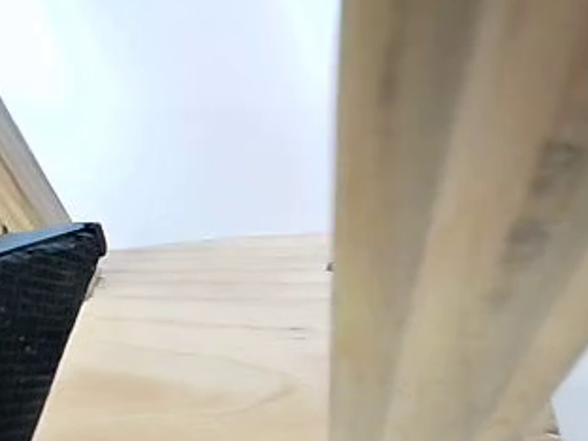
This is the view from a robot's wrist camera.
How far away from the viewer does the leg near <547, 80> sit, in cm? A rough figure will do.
6 centimetres
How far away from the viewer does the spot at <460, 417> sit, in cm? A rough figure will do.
10 centimetres
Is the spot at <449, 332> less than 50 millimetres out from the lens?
no
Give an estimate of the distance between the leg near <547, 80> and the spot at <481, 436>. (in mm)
79 millimetres
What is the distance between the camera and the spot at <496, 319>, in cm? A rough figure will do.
8 centimetres
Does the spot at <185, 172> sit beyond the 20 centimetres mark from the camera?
yes
